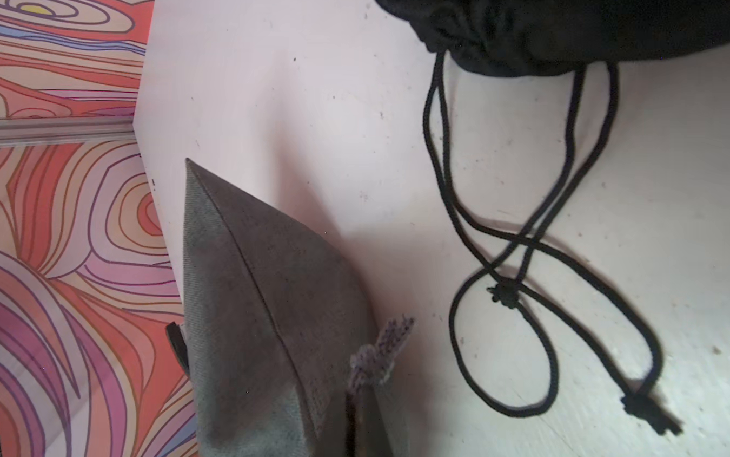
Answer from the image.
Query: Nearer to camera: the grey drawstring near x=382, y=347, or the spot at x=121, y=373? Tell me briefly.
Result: The grey drawstring near x=382, y=347 sits closer.
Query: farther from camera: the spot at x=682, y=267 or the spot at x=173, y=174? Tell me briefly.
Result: The spot at x=173, y=174, by depth.
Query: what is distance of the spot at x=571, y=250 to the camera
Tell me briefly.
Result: That's 15.7 cm.
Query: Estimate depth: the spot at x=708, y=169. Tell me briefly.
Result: Somewhere near 12.0 cm.
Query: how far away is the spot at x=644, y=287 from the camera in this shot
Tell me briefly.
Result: 14.1 cm from the camera.
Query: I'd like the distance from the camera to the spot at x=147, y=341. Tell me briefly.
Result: It's about 68.6 cm away.
